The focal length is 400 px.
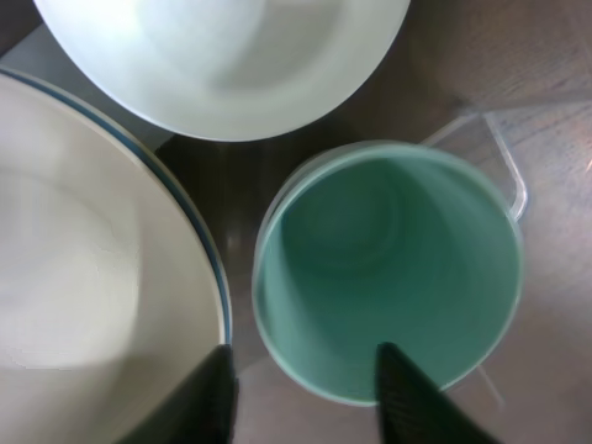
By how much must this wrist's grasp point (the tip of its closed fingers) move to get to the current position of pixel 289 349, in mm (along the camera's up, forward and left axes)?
(-6, 29, 5)

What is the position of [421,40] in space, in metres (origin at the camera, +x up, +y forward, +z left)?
(0.091, 0.197, -0.062)

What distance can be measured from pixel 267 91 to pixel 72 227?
0.111 m

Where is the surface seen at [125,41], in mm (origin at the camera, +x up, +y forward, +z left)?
(68, 153, 65)

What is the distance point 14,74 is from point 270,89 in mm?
88

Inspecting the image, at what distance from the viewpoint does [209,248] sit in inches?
6.13

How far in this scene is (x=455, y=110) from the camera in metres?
0.209

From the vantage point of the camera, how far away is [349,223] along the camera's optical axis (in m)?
0.210

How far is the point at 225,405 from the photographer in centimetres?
8.3

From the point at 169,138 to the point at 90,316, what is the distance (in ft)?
0.321

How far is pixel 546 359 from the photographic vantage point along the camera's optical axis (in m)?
0.265

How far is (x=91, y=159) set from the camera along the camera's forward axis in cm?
16.3

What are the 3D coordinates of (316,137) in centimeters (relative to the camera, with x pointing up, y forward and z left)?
(4.4, 20.9, -1.1)

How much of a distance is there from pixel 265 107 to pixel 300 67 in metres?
0.027

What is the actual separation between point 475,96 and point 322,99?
109 mm

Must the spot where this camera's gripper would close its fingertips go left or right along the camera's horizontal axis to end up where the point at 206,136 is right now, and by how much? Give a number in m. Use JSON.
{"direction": "left", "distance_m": 0.033}

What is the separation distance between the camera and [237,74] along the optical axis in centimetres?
17.2

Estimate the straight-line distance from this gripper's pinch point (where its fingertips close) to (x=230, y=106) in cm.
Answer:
10.7

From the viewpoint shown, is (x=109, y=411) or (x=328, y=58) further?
(x=109, y=411)

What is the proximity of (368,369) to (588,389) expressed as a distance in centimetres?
23.8

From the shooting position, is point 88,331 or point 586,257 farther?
point 586,257

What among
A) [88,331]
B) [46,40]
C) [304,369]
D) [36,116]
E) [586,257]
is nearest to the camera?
[304,369]

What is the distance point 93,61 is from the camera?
134mm

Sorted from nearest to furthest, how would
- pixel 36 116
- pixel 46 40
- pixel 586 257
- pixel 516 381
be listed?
pixel 36 116
pixel 46 40
pixel 586 257
pixel 516 381

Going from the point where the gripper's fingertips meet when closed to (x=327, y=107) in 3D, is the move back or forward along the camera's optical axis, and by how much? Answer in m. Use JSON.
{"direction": "forward", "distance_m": 0.042}

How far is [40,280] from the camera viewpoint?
0.197 m

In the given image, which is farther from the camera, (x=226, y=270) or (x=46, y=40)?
(x=226, y=270)
